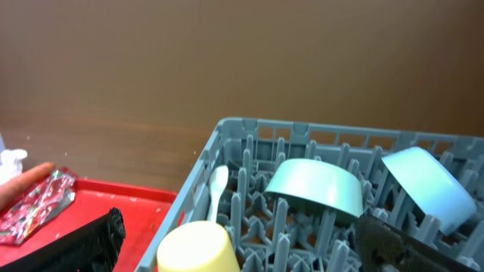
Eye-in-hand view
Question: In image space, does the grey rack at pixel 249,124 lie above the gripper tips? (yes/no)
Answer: Yes.

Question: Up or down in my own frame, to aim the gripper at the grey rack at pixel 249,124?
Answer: Down.

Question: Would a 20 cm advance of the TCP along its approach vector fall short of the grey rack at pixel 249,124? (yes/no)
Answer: Yes.

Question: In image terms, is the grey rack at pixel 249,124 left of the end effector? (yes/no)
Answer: No.

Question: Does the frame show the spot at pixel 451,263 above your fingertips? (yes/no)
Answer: No.

